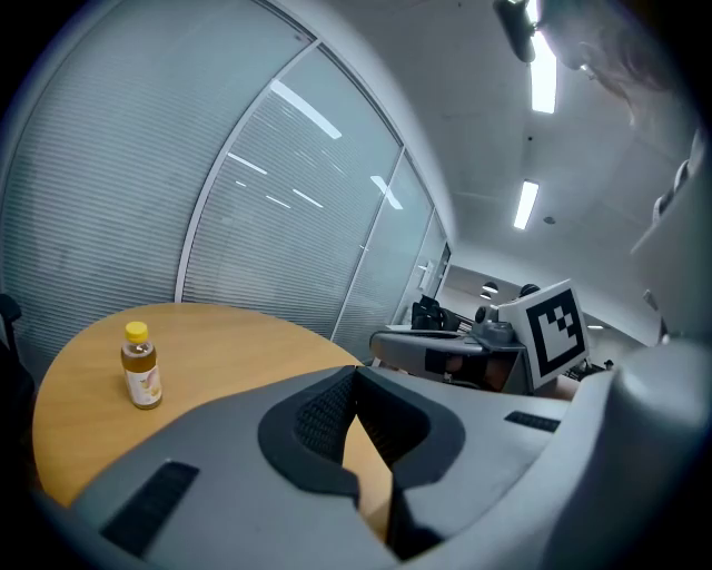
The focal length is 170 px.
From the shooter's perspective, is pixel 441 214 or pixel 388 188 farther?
pixel 441 214

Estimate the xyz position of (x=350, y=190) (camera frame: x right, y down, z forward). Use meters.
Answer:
(-0.022, -0.650, 1.062)

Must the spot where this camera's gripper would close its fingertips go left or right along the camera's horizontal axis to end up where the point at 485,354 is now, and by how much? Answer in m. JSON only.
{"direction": "right", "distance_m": 0.094}

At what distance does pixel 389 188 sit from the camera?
52.66 inches

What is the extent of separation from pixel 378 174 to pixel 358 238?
55.4 cm

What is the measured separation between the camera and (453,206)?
8.975 feet

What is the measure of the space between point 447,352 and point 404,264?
1960mm

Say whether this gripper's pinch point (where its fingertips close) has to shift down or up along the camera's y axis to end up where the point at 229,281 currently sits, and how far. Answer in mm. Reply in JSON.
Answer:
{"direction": "up", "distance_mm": 76}

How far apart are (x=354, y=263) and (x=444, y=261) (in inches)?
122.35

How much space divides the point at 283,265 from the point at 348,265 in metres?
0.53

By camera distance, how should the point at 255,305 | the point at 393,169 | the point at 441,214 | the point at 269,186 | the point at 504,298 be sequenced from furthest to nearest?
the point at 504,298
the point at 441,214
the point at 393,169
the point at 255,305
the point at 269,186

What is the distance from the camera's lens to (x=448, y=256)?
3.74 m

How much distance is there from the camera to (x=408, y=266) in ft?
6.82

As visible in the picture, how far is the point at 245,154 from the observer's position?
0.56m

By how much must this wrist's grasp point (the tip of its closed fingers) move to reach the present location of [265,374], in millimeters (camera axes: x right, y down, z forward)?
(-269, 208, 317)

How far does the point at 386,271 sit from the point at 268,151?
1.41 metres

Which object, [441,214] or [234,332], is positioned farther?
[441,214]

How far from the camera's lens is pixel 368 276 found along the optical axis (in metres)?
1.52

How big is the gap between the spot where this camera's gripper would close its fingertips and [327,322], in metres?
1.26

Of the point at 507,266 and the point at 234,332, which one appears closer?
the point at 234,332

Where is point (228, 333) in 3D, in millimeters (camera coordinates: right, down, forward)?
(-466, 178, 528)

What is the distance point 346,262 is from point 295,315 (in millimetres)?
537

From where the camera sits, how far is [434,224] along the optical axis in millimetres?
2315

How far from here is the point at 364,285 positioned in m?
1.51

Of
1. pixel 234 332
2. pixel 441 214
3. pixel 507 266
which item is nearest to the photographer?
pixel 234 332

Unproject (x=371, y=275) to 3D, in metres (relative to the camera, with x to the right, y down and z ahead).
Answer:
(0.155, -0.093, 1.536)

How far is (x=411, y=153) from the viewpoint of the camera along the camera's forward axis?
1.33 m
